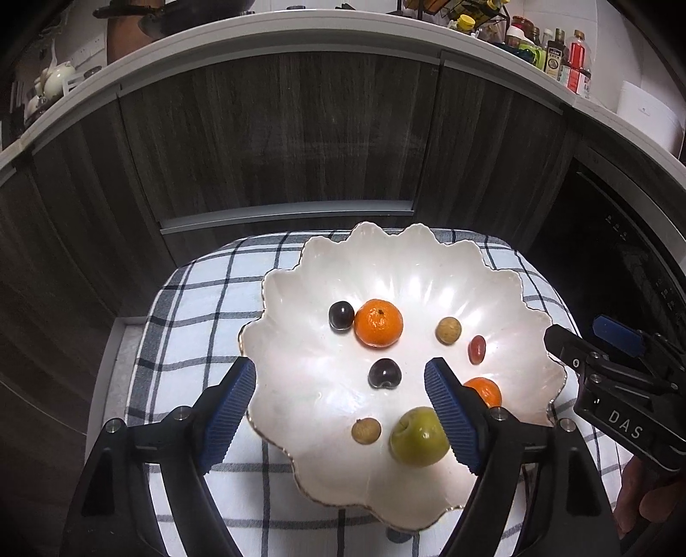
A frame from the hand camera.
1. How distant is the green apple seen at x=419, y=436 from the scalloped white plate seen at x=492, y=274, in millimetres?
about 194 mm
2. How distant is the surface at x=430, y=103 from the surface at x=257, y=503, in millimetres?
about 608 mm
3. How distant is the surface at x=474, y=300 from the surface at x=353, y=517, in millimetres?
about 252 mm
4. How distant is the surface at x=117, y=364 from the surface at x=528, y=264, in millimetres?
about 1203 mm
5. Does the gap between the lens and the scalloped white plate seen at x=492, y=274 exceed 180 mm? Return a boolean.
true
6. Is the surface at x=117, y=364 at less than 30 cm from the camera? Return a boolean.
false
